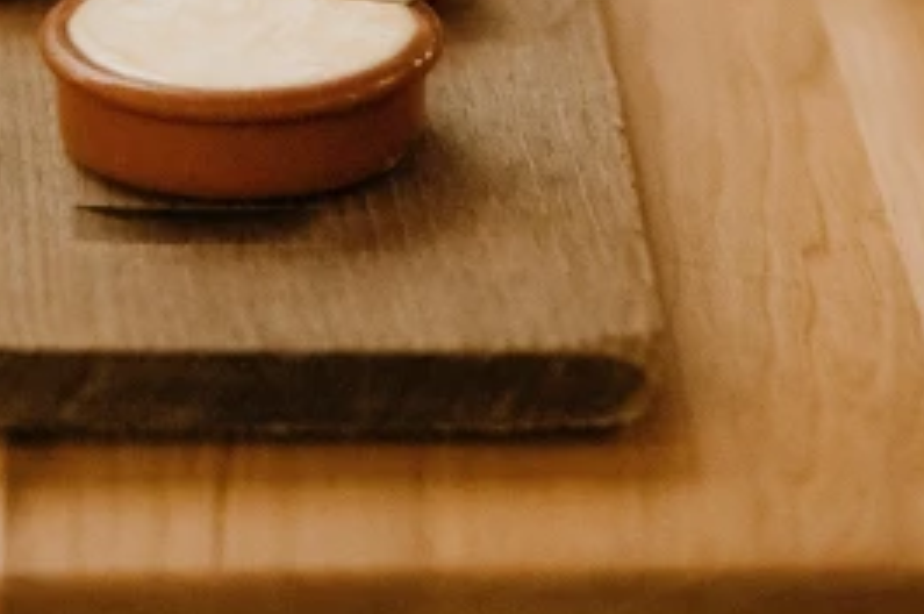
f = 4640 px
(1) how far is it the ceramic dip bowl at (235,81) to the spot at pixel (862,392)
A. 9.0 inches
B. 15.7 inches
C. 5.2 inches
Solution: C
(2) How distant is the spot at pixel (158,378) from the spot at pixel (538,430)?
A. 1.8 inches
B. 2.8 inches
C. 1.1 inches
D. 0.7 inches
Solution: B
(3) From this vantage point, how far off is the spot at pixel (158,378)?
A. 33.2 inches
B. 50.5 inches
Solution: A
(4) Report the depth value at the ceramic dip bowl.
A. 19.6 inches
B. 34.5 inches
Solution: B
(5) how far away is the spot at pixel (538,430) from the camera in this shot
A. 33.6 inches
B. 65.7 inches
Solution: A
(6) How far away from the viewer does the spot at pixel (657,532) sit?
A. 7.5 inches
B. 15.7 inches
C. 32.8 inches
D. 3.6 inches
Solution: C
